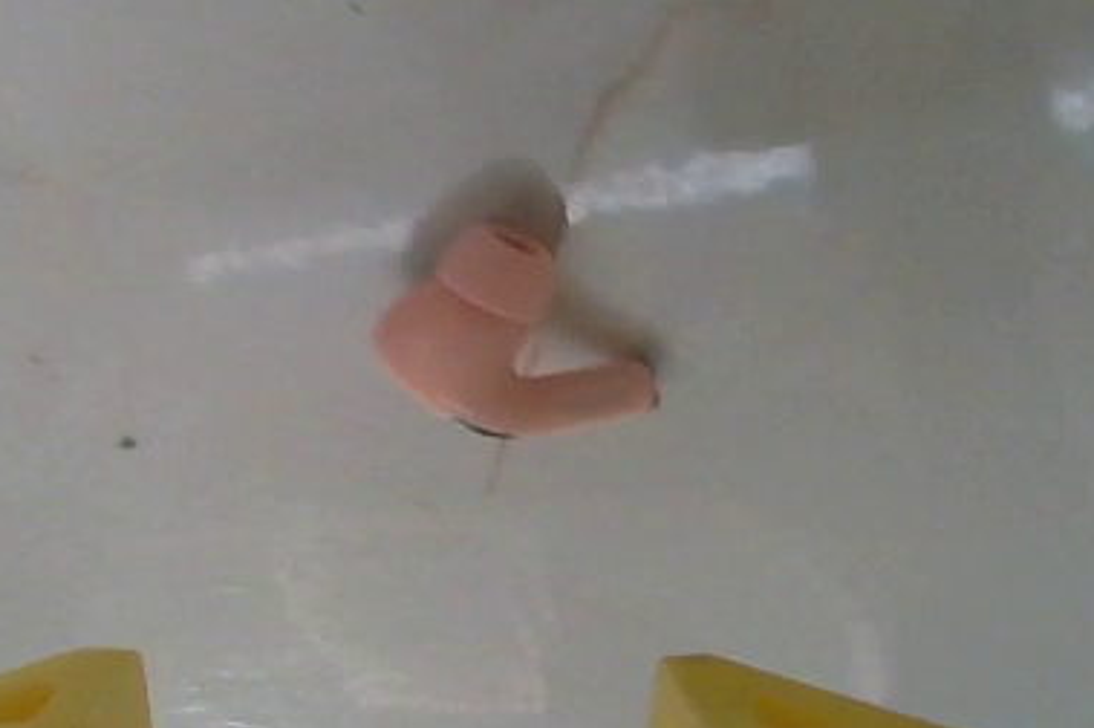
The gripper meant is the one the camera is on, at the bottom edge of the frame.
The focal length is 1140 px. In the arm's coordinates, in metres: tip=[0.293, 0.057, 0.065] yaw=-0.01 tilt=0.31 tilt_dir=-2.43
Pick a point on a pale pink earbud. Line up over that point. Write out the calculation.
Pale pink earbud: at (457, 333)
Going straight down, the gripper lands at: (483, 394)
Offset right in the image ≈ -0.003 m
Offset up in the image ≈ 0.007 m
Image right, in the arm's axes = (cos(yaw), sin(yaw)) = (cos(-0.01), sin(-0.01)) = (1.000, -0.010)
Image up, in the arm's axes = (-sin(yaw), cos(yaw)) = (0.010, 1.000)
Move = offset right × image right + offset up × image up = -0.003 × (1.000, -0.010) + 0.007 × (0.010, 1.000) = (-0.003, 0.007) m
Goal = tip + move = (0.293, 0.057) + (-0.003, 0.007) = (0.290, 0.064) m
Length of the move = √((-0.003)² + 0.007²) = 0.008 m
Lined up before moving (within 0.02 m)? 0.008 < 0.02, so yes
